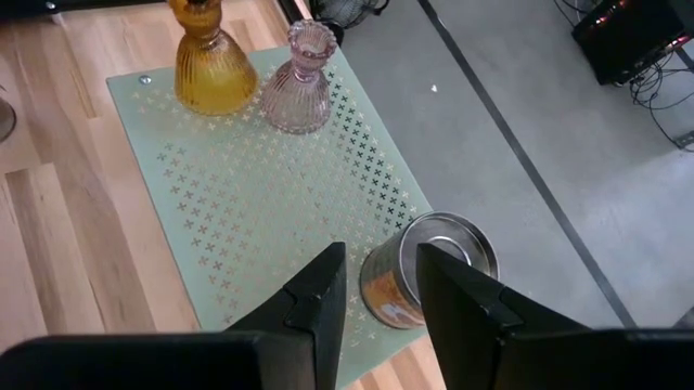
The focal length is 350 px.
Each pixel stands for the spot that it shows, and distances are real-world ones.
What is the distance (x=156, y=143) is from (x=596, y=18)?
286.2cm

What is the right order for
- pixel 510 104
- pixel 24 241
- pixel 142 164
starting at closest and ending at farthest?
pixel 142 164 → pixel 24 241 → pixel 510 104

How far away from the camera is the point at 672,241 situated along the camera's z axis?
1926mm

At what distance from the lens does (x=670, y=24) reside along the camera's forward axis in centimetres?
193.8

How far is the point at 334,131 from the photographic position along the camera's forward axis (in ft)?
1.155

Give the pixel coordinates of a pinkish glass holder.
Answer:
(298, 83)

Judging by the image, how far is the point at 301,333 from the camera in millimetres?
56

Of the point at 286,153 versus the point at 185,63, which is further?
the point at 286,153

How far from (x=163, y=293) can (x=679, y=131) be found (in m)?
3.129

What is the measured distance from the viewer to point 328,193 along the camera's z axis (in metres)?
0.325

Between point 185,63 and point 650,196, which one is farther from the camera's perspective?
point 650,196

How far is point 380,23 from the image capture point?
189.6 centimetres

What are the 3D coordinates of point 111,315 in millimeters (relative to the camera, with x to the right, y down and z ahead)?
(-256, 127, 366)

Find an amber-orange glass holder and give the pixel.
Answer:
(211,63)

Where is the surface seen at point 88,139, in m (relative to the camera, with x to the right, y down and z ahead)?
(-0.324, -0.069, 0.424)

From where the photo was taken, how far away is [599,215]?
183.6 cm

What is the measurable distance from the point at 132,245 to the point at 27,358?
426 millimetres

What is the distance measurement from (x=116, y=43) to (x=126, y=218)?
0.839 ft

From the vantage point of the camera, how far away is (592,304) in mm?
1607
